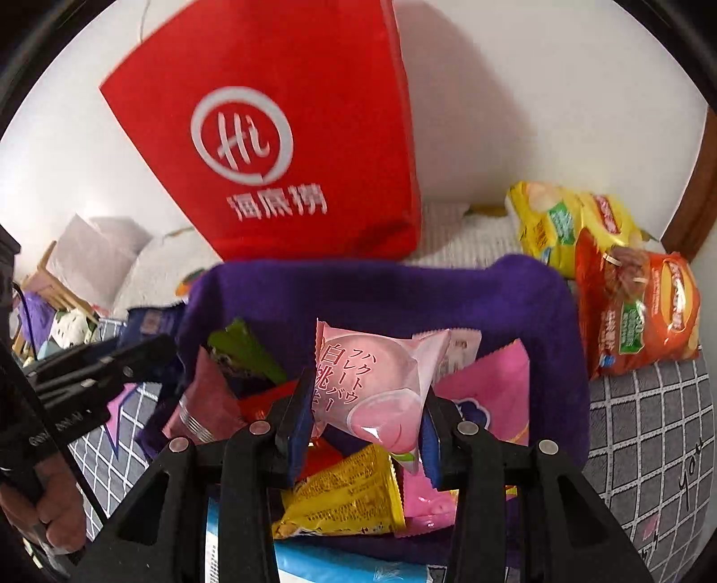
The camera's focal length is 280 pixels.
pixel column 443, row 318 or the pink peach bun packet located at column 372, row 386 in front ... The pink peach bun packet located at column 372, row 386
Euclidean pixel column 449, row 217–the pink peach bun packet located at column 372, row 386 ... 25.0 centimetres
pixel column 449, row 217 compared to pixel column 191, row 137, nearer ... Pixel column 191, row 137
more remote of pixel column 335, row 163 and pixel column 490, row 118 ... Pixel column 490, row 118
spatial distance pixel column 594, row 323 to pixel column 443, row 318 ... 12.5 centimetres
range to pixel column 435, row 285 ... 21.0 centimetres
